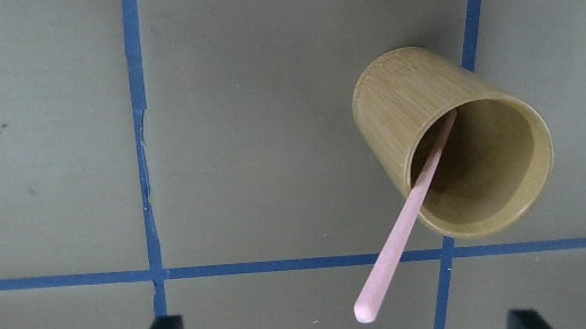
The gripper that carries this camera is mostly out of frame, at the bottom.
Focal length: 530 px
Q1. Please report the up or down distance, in the wrist camera image, between the gripper's pointing line and the tan wooden cylinder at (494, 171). Use centimetres. Return JSON. Positive means down.
A1. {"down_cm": -1.7}

Q2. Please say whether the pale pink chopstick lies to the right of the robot's hand. Return JSON.
A2. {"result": true}

Q3. how far is the tan wooden cylinder off the gripper centerline, left or right? Use centimetres. Return JSON. Positive means left.
A3. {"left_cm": -10.2}

Q4. What is the depth gap between the gripper fingertips and the pale pink chopstick, along the approach direction only? Use centimetres. Return JSON.
A4. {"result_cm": 3.6}

